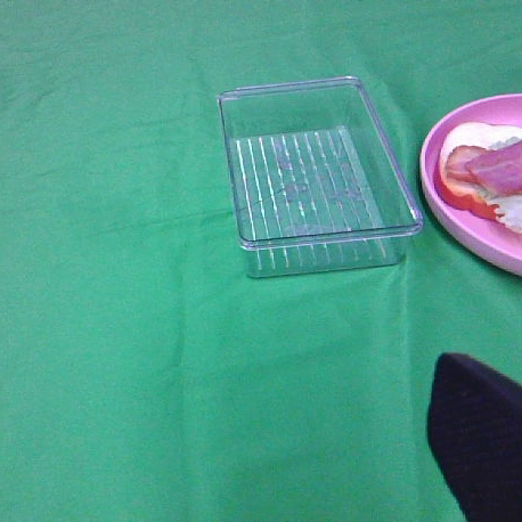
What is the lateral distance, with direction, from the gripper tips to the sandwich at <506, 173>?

0.244 m right

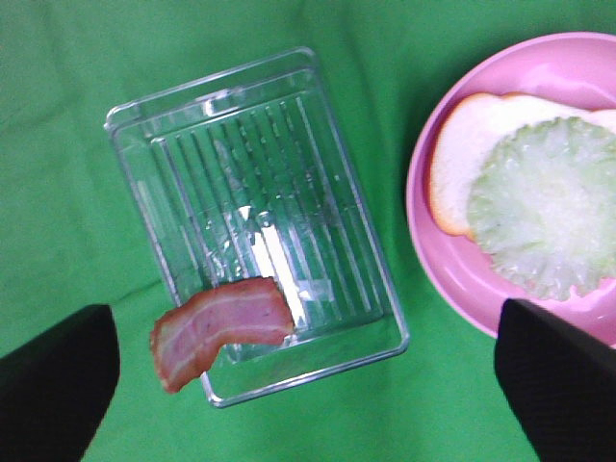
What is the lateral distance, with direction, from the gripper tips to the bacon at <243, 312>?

0.042 m left

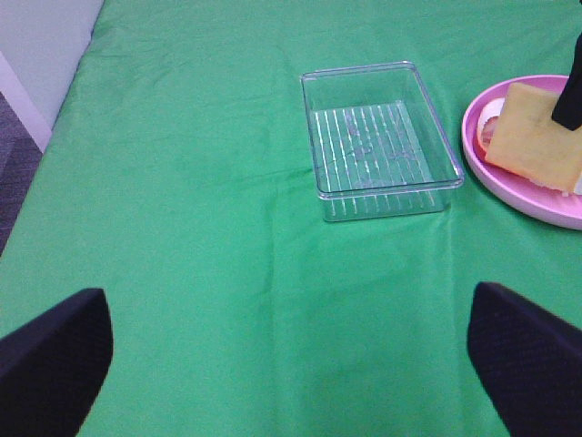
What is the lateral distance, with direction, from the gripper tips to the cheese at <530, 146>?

0.227 m right

